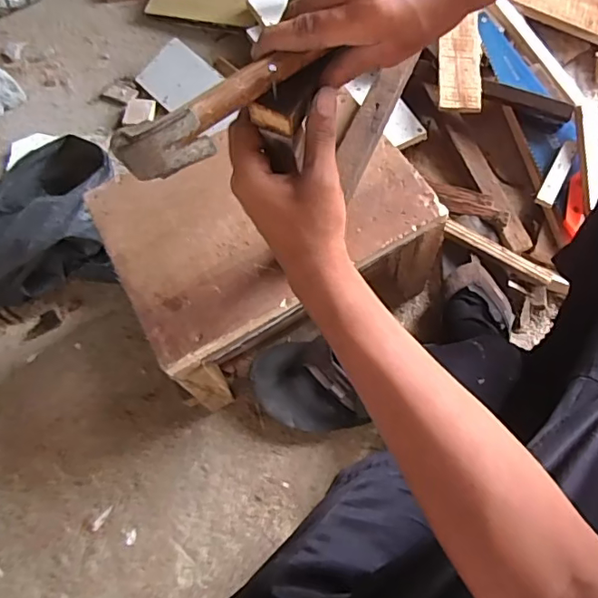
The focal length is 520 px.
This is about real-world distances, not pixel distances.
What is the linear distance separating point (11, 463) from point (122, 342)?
18.4 cm

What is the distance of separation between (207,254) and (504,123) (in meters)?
0.536

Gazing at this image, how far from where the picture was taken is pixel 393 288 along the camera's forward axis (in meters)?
0.730

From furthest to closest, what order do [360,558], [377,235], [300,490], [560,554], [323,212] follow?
[300,490], [377,235], [360,558], [323,212], [560,554]

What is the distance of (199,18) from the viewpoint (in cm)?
95.3

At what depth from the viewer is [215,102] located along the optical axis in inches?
12.21

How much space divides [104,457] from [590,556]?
1.874 ft

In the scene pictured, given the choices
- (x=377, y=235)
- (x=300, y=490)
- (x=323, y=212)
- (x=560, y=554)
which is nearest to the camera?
(x=560, y=554)

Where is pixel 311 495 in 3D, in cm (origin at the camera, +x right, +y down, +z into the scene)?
(2.0, 23.0, 65.2)

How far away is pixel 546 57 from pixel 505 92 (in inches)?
6.83

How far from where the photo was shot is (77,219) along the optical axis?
70.7cm

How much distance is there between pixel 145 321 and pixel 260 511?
11.01 inches

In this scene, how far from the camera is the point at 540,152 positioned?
2.497ft

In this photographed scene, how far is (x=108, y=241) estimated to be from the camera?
0.557 metres

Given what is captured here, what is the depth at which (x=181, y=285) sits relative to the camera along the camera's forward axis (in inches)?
20.71

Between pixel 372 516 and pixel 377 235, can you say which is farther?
pixel 377 235

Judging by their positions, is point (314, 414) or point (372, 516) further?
point (314, 414)

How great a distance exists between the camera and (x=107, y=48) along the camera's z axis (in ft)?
3.163

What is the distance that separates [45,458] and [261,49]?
1.902 feet

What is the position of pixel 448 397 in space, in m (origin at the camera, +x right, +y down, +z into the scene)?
(0.092, 0.058, 0.316)

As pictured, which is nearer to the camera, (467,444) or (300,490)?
(467,444)

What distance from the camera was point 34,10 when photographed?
3.318 feet

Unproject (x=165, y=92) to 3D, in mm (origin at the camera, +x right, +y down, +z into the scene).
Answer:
(-218, -349, 879)
